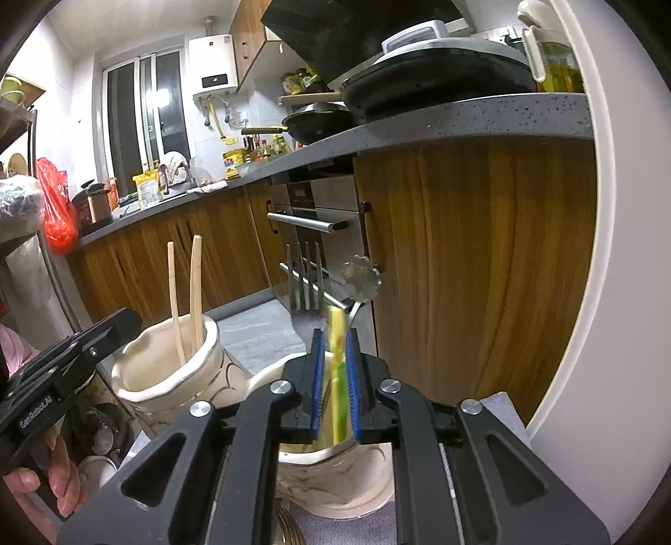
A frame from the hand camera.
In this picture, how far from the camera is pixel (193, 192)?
46.9 inches
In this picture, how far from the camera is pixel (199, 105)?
57.0 inches
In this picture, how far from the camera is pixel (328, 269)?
29.6 inches
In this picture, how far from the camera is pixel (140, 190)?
54.6 inches
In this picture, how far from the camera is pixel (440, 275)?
14.9 inches
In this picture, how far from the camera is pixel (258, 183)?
44.1 inches
